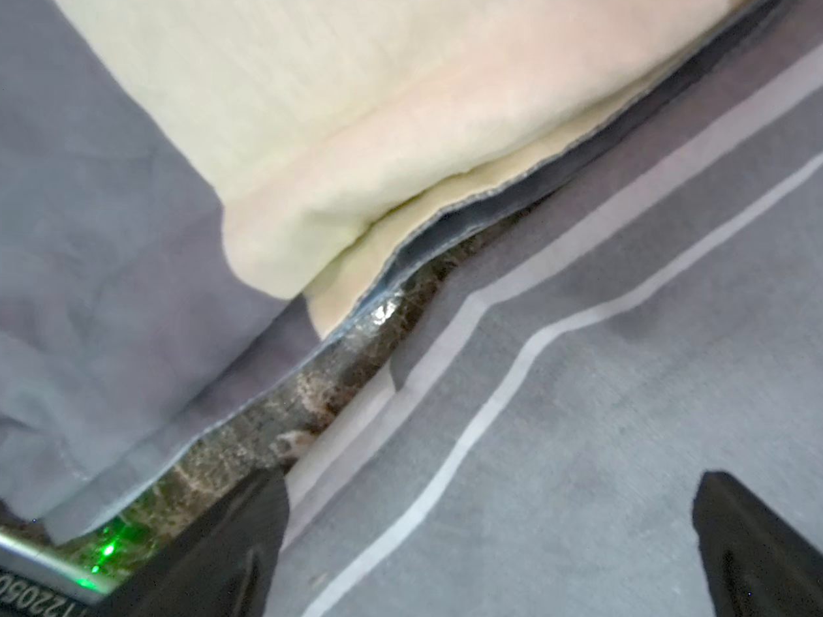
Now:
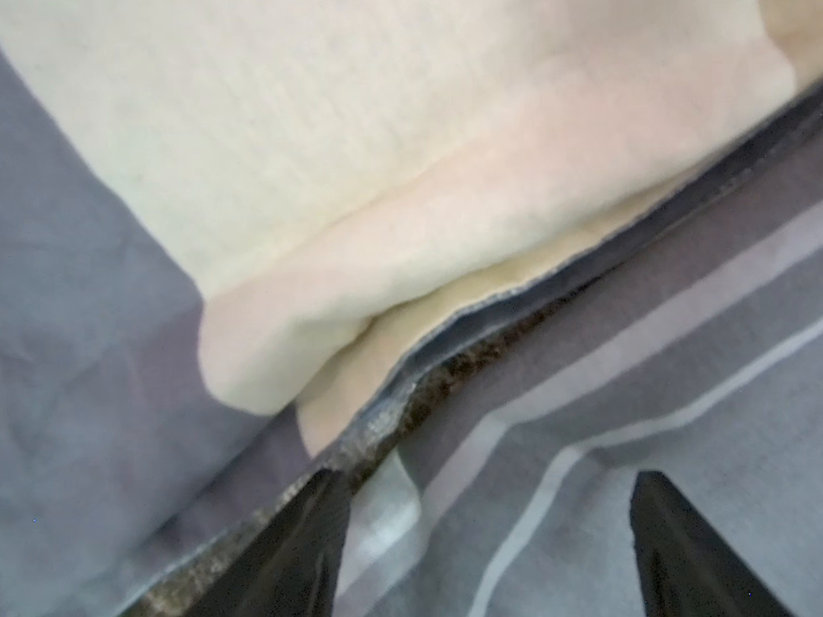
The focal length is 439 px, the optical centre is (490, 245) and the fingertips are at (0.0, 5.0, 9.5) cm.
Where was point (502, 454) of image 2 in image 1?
[484, 330]
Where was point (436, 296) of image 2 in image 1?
[423, 198]
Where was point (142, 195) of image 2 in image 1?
[166, 110]
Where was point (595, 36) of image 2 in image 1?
out of view
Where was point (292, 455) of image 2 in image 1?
[305, 338]
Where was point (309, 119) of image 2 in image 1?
[308, 39]
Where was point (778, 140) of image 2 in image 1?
[721, 57]
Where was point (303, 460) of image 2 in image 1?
[314, 342]
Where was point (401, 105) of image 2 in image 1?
[388, 25]
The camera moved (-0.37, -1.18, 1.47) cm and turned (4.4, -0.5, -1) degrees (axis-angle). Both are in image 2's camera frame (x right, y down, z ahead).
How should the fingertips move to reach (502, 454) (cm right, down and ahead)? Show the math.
Match in image 1: (484, 330)
Lens distortion: small, but non-square pixels can throw off triangulation
Depth by eye ≈ 8.9 cm
Right of the camera ≈ 0.2 cm
Down from the camera ≈ 4.0 cm
From the fingertips = (right, down, depth) − fingertips = (0.2, 4.0, 8.9) − (0.0, 5.0, 9.5) = (0.2, -1.0, -0.6) cm
Is that point where the fingertips would close? maybe
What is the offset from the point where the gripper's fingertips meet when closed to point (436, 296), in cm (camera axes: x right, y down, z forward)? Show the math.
Match in image 1: (423, 198)
Lens distortion: small, but non-square pixels can throw off triangulation
Depth by eye ≈ 8.4 cm
Right of the camera = (x − centre x) × depth / focal length = (436 − 490) × 8.4 / 439 = -1.0 cm
Down from the camera = (y − centre y) × depth / focal length = (296 − 245) × 8.4 / 439 = 1.0 cm
From the fingertips = (right, down, depth) − fingertips = (-1.0, 1.0, 8.4) − (0.0, 5.0, 9.5) = (-1.0, -4.0, -1.1) cm
Is that point where the fingertips would close? no
